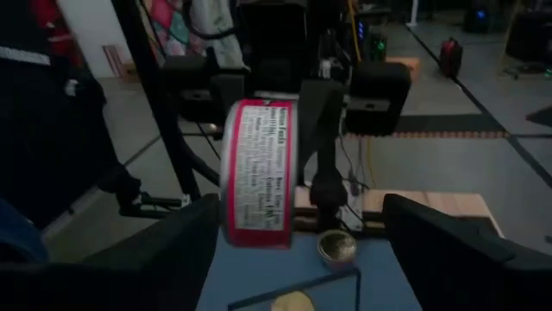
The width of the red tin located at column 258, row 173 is 3.0 cm.
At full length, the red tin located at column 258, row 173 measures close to 6.4 cm.
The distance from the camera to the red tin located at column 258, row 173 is 11.3 cm.
